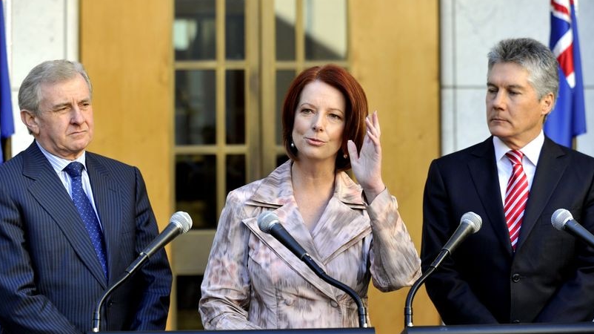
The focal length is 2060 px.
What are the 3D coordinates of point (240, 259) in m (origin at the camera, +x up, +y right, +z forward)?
(-0.31, -0.19, 6.91)

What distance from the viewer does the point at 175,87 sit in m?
11.7

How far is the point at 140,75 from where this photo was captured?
1154cm

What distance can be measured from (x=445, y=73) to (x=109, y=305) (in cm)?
493

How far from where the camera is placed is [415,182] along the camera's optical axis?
38.1ft

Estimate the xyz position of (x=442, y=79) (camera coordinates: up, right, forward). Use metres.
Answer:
(0.50, 0.83, 11.70)

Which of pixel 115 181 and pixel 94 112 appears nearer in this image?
pixel 115 181

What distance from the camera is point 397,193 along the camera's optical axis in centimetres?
1158

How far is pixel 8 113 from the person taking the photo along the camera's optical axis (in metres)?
10.6

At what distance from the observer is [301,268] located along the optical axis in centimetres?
679

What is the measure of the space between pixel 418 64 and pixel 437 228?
4.20 meters

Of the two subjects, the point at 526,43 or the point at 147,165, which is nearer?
the point at 526,43

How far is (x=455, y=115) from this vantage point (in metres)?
11.7

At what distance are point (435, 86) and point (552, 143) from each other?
395cm

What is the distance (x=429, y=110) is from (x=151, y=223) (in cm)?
429

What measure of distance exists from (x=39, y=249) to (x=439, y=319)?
16.2 feet

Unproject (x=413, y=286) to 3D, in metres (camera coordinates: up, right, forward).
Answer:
(-0.32, 0.31, 5.55)

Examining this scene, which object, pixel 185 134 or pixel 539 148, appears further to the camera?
pixel 185 134

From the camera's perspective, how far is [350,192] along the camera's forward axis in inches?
281

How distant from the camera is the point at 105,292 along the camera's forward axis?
551 centimetres

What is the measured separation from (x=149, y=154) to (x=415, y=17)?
5.59 ft
